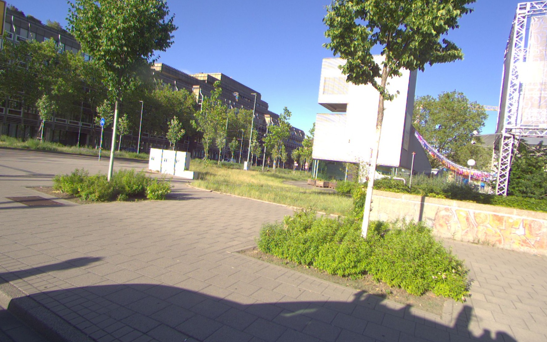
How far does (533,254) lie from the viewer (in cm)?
697

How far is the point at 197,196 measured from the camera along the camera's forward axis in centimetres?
1024

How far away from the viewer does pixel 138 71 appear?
8977 mm

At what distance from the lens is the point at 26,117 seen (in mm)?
58820

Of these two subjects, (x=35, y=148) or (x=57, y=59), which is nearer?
(x=35, y=148)

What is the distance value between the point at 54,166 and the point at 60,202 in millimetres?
11004

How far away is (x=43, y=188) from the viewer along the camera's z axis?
896cm

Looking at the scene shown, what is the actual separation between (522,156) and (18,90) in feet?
204

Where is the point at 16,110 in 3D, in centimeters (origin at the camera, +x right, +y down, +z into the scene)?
(-3965, -898, 5033)

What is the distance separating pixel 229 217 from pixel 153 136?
6897cm

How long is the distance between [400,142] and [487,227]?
24.8m

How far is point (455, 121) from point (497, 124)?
188ft

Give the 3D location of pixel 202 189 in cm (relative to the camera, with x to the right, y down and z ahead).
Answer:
(-272, 67, 1225)

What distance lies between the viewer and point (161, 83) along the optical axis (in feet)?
31.5

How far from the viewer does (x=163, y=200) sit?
8.77m

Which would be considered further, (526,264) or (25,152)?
(25,152)

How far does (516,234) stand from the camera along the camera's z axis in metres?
7.15

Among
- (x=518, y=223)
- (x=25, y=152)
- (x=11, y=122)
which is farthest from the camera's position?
(x=11, y=122)

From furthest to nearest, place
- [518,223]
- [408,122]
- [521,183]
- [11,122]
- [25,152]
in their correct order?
[11,122] > [408,122] > [25,152] > [521,183] > [518,223]

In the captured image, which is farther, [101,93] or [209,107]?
[101,93]

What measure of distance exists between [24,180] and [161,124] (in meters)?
63.1

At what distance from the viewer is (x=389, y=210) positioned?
28.3 feet

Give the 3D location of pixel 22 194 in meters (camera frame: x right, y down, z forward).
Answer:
(-5.92, 0.53, 7.69)
